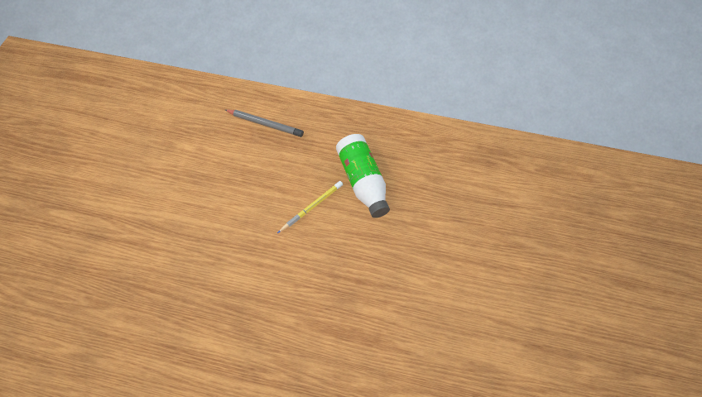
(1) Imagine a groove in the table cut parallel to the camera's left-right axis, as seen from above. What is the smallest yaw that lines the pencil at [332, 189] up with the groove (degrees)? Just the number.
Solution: 42
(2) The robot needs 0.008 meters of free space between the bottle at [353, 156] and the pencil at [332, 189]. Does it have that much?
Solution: Yes.
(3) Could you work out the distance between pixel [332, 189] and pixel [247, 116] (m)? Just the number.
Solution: 0.207
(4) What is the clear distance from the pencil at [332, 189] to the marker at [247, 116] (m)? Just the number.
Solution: 0.110
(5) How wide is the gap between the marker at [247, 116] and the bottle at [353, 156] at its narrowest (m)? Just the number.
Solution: 0.072
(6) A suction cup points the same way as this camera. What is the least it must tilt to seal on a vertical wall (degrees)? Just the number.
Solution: 62
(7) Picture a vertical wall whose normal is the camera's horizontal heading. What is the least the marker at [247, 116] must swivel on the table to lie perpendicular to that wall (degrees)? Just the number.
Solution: 70
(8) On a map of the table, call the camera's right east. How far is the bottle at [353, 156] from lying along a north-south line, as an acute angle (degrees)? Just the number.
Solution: 20
